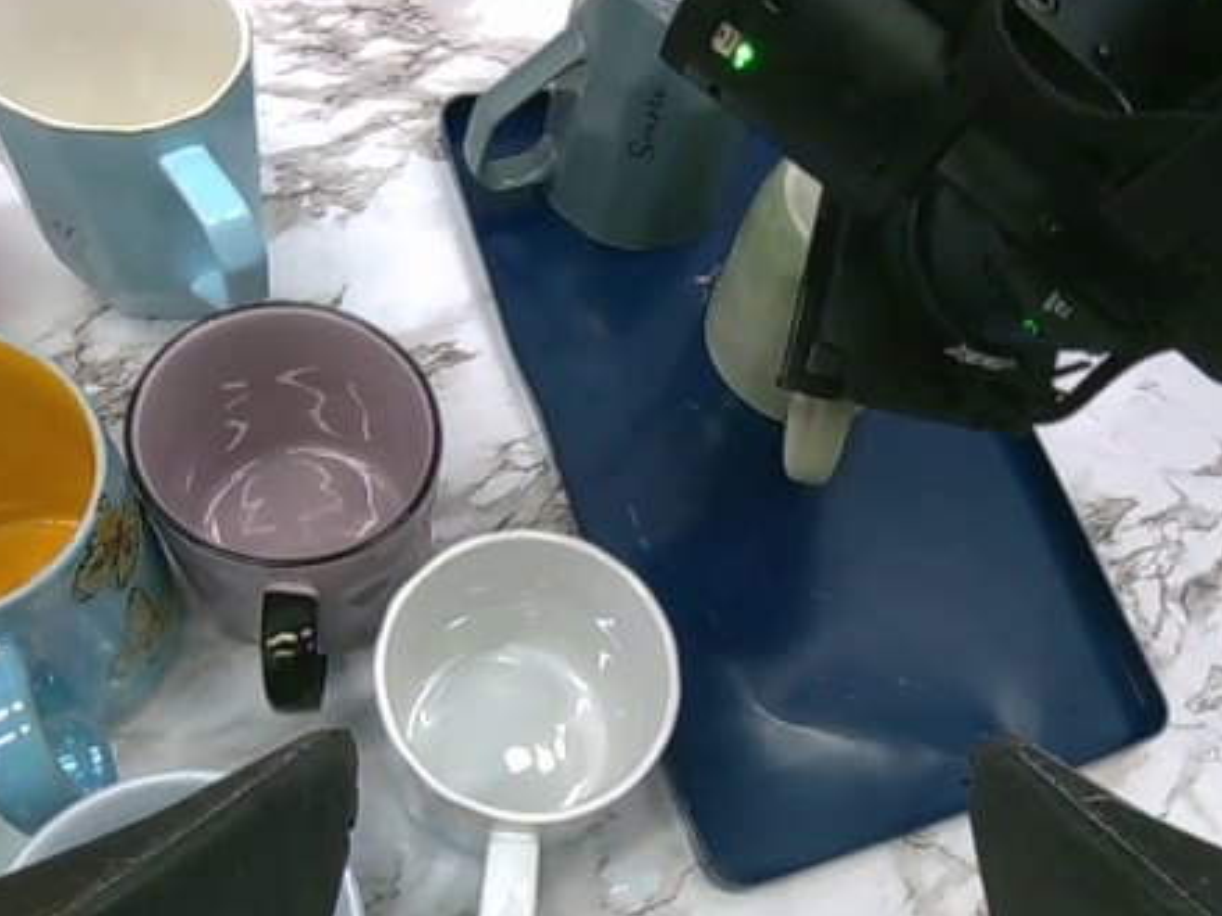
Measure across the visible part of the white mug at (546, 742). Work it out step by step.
Physical size ≈ 8.1 cm
Edge pixels: (405, 787), (676, 702)
Size in the image = √((676 − 405)² + (787 − 702)²) = 284 px
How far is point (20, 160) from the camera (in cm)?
32.7
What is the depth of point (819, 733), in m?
0.423
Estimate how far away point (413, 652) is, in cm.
34.1
